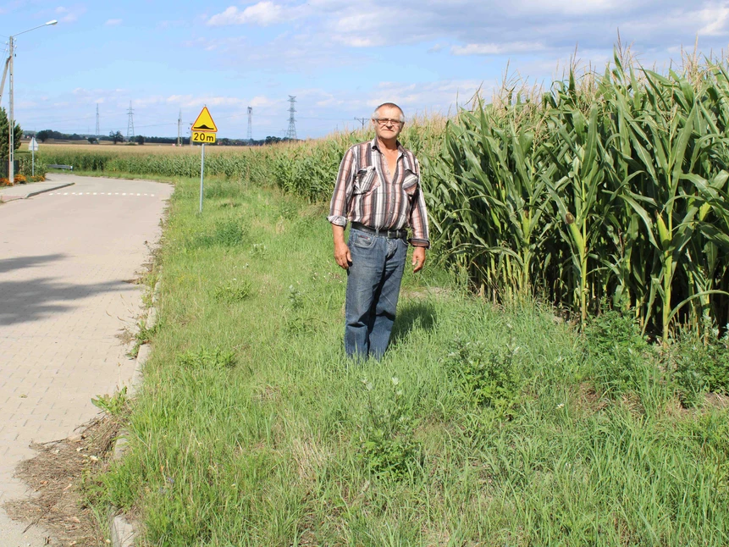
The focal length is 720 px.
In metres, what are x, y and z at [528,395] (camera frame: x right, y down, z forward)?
(1.01, 0.75, 4.40)

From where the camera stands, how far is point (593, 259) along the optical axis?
6129mm

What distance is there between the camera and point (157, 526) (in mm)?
3344

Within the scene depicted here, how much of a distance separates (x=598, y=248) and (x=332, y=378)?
2553mm

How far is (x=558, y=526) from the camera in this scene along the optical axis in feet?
9.92

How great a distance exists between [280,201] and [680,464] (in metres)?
20.1

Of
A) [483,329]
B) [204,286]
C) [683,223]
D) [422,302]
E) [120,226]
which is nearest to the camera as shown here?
[683,223]

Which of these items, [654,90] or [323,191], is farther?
[323,191]

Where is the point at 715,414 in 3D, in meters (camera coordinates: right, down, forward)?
(1.92, 0.77, 3.90)

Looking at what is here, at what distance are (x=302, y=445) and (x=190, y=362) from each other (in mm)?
2064

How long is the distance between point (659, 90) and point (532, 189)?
4.40 feet

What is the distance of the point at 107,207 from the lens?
993 inches

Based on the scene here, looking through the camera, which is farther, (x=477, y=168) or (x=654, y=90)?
(x=477, y=168)

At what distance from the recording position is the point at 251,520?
337 centimetres

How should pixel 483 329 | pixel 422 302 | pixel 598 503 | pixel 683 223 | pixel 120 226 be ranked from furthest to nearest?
pixel 120 226 → pixel 422 302 → pixel 483 329 → pixel 683 223 → pixel 598 503

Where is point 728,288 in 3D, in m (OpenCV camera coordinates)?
(2.67, 0.11, 5.22)

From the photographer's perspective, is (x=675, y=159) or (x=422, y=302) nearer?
(x=675, y=159)

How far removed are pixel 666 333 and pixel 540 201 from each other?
6.11 ft

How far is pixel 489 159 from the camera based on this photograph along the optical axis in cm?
648

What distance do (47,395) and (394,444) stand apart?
132 inches

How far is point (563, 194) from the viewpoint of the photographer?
20.0 feet

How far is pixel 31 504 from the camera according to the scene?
3960 mm

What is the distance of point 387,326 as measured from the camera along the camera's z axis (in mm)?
5381
